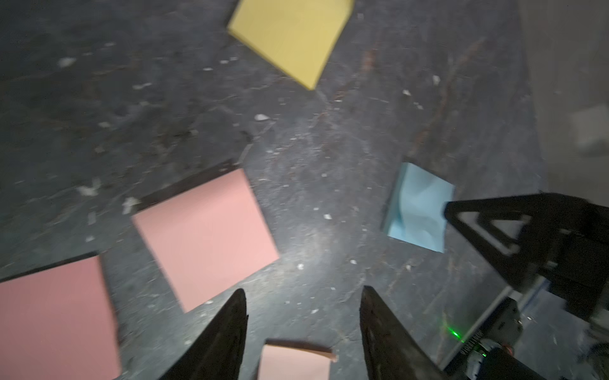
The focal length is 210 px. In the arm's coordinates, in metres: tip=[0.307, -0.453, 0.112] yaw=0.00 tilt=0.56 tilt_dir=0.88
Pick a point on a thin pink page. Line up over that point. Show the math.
Thin pink page: pixel (206, 234)
Going straight down, the gripper lands at: (266, 244)
Offset right in the picture ~ -0.044 m
Offset up in the picture ~ 0.012 m
Picture right, in the arm's axes = (cos(yaw), sin(yaw)) = (cos(0.00), sin(0.00)) = (1.000, 0.000)
Picture up, in the arm's axes = (-sin(yaw), cos(yaw)) = (0.000, 1.000)
Move = offset right * picture right + offset up * picture up = -0.044 * (1.000, 0.000) + 0.012 * (0.000, 1.000) = (-0.044, 0.012) m
New position = tip + move = (0.307, -0.453) + (-0.044, 0.012) = (0.263, -0.441) m
Length of the move = sqrt((-0.044)**2 + 0.012**2) = 0.046 m
Lined up to begin with (within 0.02 m)? 0.046 >= 0.02, so no
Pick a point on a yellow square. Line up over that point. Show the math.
Yellow square: pixel (290, 30)
Going straight down, the gripper lands at: (266, 244)
Offset right in the picture ~ 0.020 m
Offset up in the picture ~ 0.159 m
Picture right, in the arm's axes = (cos(yaw), sin(yaw)) = (cos(0.00), sin(0.00)) = (1.000, 0.000)
Picture up, in the arm's axes = (-sin(yaw), cos(yaw)) = (0.000, 1.000)
Move = offset right * picture right + offset up * picture up = 0.020 * (1.000, 0.000) + 0.159 * (0.000, 1.000) = (0.020, 0.159) m
New position = tip + move = (0.307, -0.453) + (0.020, 0.159) = (0.327, -0.294) m
Length of the move = sqrt(0.020**2 + 0.159**2) = 0.160 m
Lined up to begin with (within 0.02 m)? 0.160 >= 0.02, so no
